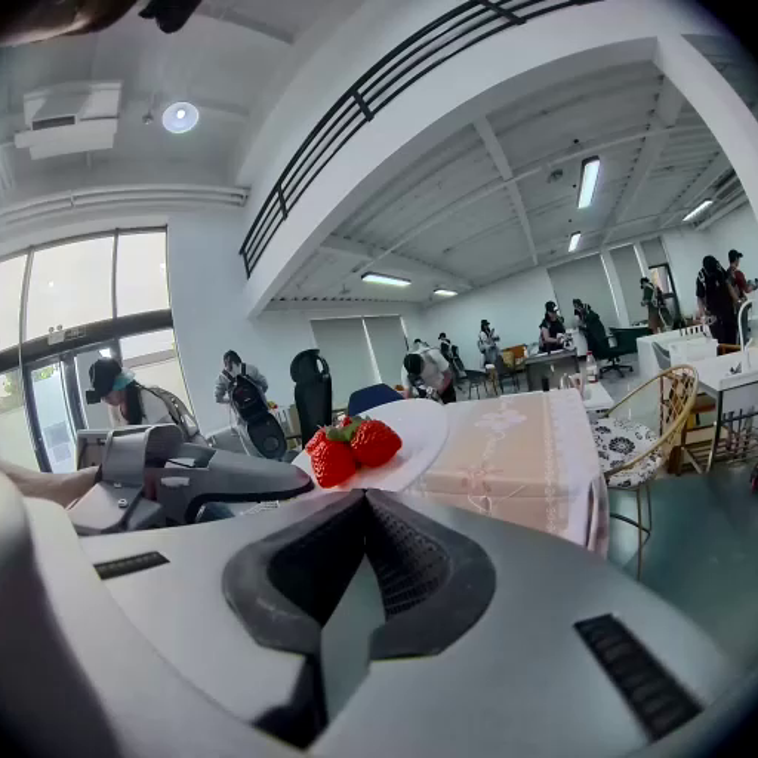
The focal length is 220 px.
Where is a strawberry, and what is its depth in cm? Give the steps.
Location: (376, 443)
Edge pixels: (351, 443), (400, 443)
Size in pixels = 400 - 351 = 49 px
Actual size ≈ 3.4 cm
Depth = focal length * actual size / size in pixels = 220 * 3.4 / 49 = 15.3 cm
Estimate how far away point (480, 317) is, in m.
5.103
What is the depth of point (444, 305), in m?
5.509
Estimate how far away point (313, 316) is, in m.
4.309
